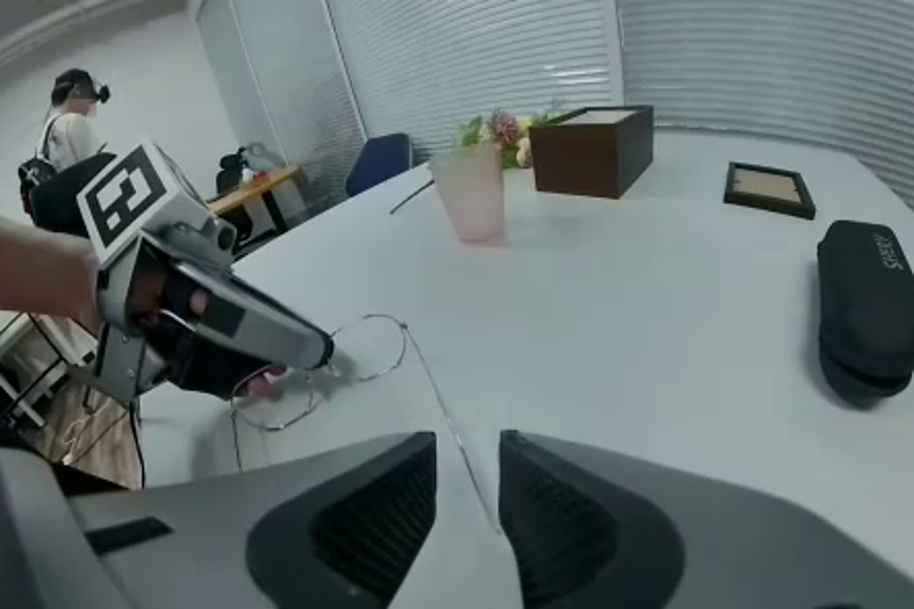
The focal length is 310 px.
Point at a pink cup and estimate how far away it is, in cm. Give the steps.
Pixel: (472, 196)
Endpoints: (442, 197), (503, 192)
Apparent span = sqrt((503 - 442)**2 + (197 - 192)**2) = 61 px
Physical span ~ 6.5 cm
Depth = focal length * physical span / apparent span = 310 * 6.5 / 61 = 33.0 cm
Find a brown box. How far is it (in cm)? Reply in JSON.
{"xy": [591, 149], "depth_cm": 35.9}
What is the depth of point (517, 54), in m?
0.763
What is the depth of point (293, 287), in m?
0.371
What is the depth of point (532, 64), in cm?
75.8
